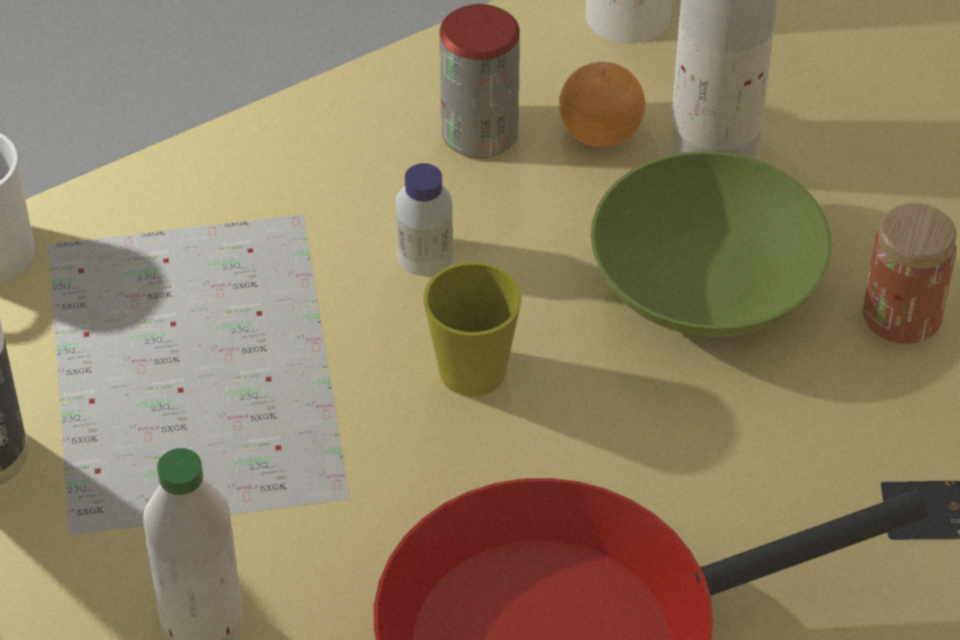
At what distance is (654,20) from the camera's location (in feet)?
7.332

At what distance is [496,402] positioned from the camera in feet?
6.504

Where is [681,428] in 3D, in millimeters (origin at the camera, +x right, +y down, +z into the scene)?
(155, 84, 1966)

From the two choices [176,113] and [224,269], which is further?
[176,113]

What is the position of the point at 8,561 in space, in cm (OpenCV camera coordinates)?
(-34.8, 17.8, 188.4)

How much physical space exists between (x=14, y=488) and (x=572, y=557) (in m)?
0.425

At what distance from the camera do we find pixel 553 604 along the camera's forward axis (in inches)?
73.01

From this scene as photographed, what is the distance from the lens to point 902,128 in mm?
2178

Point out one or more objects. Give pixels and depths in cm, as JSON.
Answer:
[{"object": "bowl", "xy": [710, 243], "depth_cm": 208.6}]

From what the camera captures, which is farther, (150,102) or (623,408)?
(150,102)

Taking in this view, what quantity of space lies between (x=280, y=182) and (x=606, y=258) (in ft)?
0.959

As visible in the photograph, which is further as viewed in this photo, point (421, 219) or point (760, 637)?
point (421, 219)

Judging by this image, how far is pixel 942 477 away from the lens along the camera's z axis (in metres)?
1.935

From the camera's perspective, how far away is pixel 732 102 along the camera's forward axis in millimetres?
2064

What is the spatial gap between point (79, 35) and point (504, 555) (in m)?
1.643

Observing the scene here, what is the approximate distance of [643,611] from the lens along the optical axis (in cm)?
185.0

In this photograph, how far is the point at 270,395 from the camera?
1987 mm

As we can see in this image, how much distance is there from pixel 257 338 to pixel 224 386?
54 millimetres
